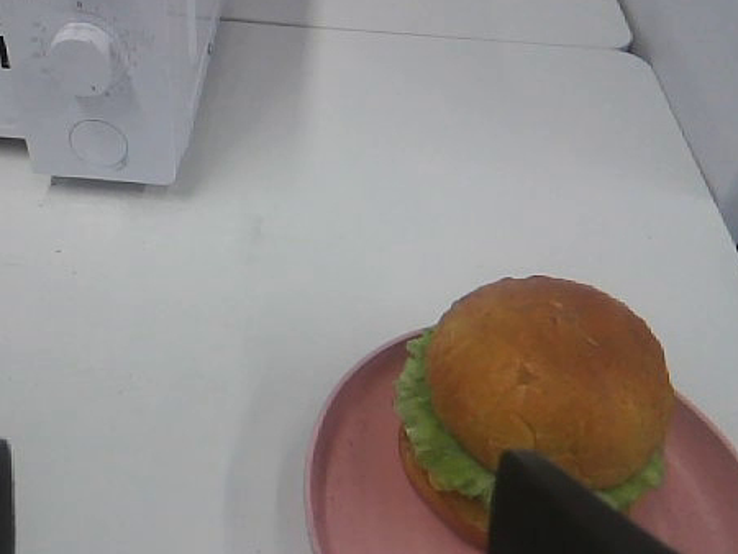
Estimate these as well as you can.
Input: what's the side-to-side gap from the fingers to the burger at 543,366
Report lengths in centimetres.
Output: right 11.1 cm
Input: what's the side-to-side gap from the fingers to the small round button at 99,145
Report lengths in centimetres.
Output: left 9.0 cm
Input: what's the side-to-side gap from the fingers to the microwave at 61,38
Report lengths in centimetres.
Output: left 9.8 cm
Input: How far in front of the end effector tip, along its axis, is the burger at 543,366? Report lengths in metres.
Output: roughly 0.179 m
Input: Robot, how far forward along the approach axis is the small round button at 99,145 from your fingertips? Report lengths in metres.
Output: roughly 0.394 m
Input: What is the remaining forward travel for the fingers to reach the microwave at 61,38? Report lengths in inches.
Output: roughly 13.9 in
